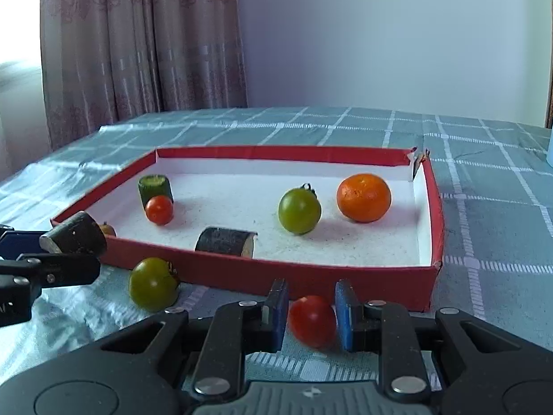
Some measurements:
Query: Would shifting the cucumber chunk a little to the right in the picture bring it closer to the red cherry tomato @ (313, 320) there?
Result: yes
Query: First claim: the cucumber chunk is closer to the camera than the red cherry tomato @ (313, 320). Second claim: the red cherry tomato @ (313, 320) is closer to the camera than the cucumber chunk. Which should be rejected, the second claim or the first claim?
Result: the first claim
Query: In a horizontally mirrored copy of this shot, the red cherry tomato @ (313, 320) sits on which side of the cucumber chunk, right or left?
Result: left
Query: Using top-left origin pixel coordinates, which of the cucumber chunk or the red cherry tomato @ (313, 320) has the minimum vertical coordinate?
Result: the cucumber chunk
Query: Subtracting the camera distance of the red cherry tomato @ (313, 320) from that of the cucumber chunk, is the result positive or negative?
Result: positive
